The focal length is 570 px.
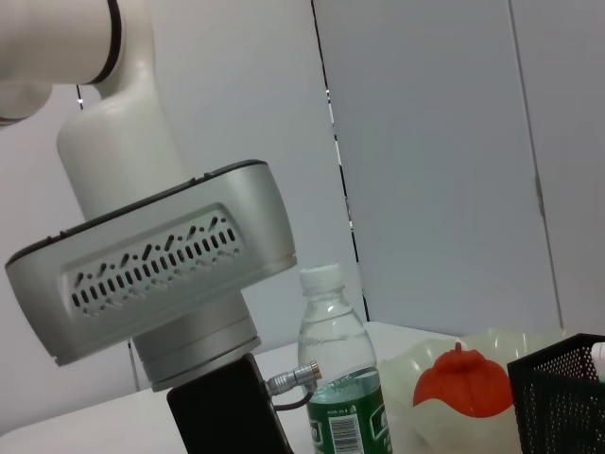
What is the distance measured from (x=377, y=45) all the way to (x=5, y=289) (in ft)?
2.09

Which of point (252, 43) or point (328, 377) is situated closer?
point (328, 377)

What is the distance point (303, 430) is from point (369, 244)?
0.45 meters

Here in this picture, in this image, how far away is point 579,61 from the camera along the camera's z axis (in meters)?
0.58

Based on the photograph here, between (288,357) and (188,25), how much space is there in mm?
543

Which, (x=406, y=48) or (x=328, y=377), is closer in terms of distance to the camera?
(x=328, y=377)

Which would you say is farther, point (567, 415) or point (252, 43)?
point (252, 43)

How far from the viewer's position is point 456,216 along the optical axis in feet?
2.56

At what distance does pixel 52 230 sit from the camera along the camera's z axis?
32.45 inches

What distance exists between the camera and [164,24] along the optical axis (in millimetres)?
894

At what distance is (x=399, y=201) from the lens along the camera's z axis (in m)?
0.88

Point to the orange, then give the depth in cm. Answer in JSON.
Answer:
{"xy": [463, 383], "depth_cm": 49.4}

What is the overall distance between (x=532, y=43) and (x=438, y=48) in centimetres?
15.1

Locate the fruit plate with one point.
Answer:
(510,354)

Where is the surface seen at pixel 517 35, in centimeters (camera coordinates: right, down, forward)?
(23.2, -21.5, 64.4)

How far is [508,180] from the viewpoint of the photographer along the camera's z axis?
692 mm

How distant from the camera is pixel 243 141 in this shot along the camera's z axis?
3.089 feet

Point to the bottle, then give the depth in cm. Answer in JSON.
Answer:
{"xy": [340, 377], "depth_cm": 36.7}

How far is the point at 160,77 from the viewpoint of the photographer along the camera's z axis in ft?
2.92

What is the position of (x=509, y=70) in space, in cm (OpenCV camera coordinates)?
(23.0, -18.1, 66.1)
